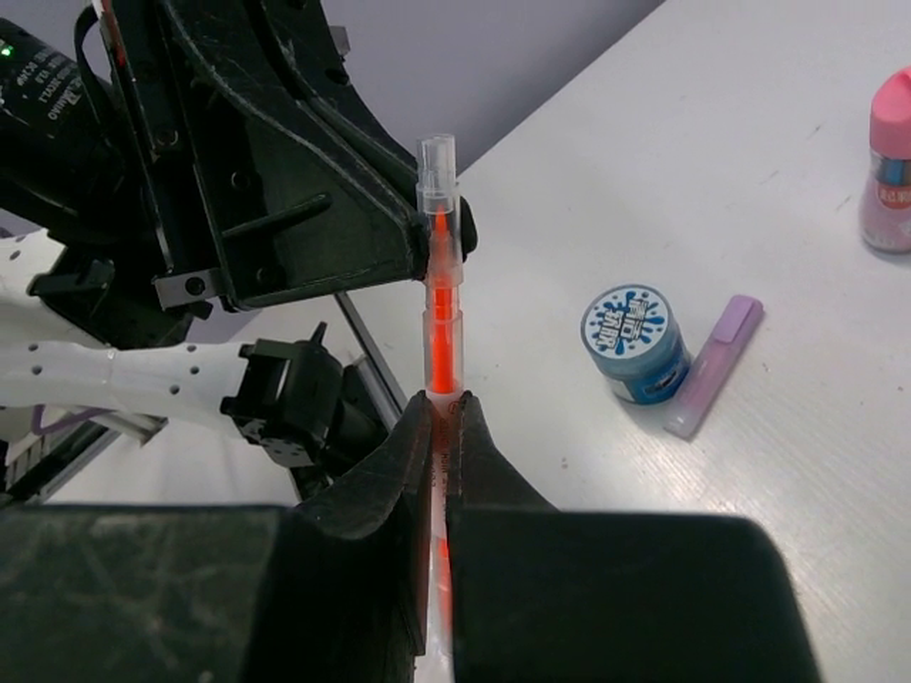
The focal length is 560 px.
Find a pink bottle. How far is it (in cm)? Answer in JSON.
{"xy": [887, 195], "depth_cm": 35.5}
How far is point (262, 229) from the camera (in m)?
0.17
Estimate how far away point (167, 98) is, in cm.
16.5
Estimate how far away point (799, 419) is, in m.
0.37
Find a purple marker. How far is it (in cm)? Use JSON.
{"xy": [732, 333], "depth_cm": 40.2}
